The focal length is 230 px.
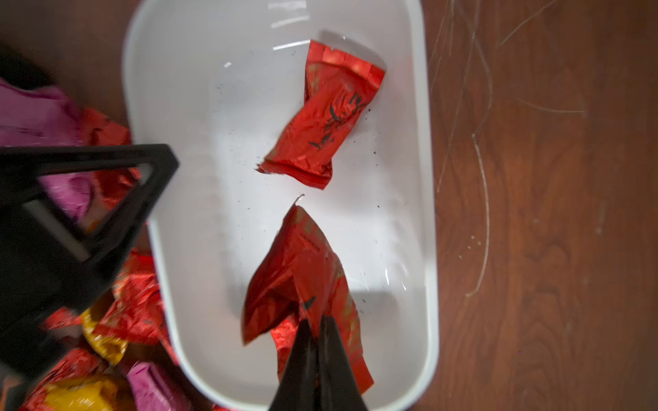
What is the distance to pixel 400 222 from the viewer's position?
0.586 ft

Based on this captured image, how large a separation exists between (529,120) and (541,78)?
0.025m

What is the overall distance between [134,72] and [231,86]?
61 mm

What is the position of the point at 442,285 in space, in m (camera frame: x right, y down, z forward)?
(0.097, 0.061, 0.182)

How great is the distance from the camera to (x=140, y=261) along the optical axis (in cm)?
19.1

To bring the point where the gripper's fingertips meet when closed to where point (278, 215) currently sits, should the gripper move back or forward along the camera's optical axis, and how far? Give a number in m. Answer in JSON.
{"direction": "forward", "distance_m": 0.097}

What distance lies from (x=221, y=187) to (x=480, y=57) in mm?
211

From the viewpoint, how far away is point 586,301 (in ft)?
0.547

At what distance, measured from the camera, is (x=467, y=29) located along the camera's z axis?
0.506 ft

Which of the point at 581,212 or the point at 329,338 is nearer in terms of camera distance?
the point at 329,338

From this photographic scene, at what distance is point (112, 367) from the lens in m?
0.248

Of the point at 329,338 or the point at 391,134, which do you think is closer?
the point at 329,338

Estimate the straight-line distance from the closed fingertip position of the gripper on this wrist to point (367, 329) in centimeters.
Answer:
11.9

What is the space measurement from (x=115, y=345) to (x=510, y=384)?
12.97 inches

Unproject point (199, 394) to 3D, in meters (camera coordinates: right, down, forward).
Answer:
(-0.122, 0.183, 0.235)

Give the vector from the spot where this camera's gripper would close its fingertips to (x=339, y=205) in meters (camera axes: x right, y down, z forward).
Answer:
(0.015, -0.049, 0.089)

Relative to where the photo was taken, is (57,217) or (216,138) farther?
(216,138)

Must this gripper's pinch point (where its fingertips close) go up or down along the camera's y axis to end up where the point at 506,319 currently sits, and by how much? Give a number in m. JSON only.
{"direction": "down", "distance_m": 0.033}

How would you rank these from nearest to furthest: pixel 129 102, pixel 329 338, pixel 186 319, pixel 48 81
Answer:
pixel 329 338 → pixel 129 102 → pixel 186 319 → pixel 48 81

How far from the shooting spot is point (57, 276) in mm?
88

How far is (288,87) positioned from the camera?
0.176 m

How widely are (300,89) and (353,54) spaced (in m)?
0.044

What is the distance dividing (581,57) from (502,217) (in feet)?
0.343

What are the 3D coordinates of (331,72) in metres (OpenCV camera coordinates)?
(0.008, -0.080, 0.151)

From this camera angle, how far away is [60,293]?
0.291ft

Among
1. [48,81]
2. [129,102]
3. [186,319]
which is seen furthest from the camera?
[48,81]

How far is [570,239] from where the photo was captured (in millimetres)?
163
